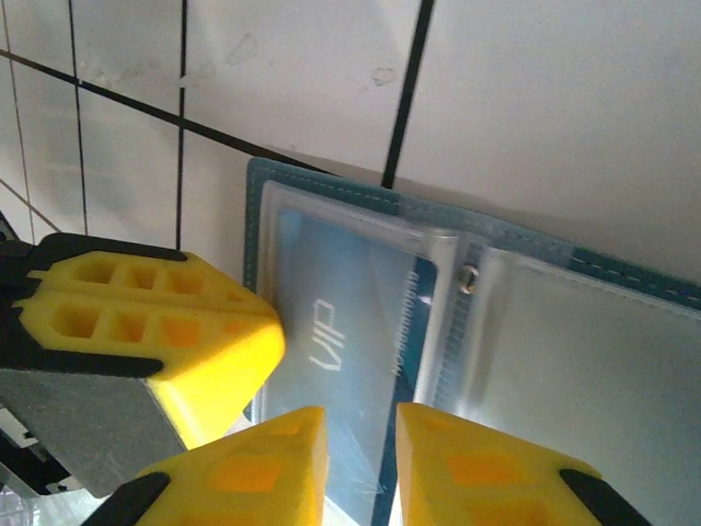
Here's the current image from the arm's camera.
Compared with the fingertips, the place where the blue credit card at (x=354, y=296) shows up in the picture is higher.
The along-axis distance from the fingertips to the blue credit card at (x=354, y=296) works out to 1.2in.
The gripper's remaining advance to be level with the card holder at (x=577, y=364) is 0.2in.
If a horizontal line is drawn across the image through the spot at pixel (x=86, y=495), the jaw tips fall above it.
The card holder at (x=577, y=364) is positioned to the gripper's right.
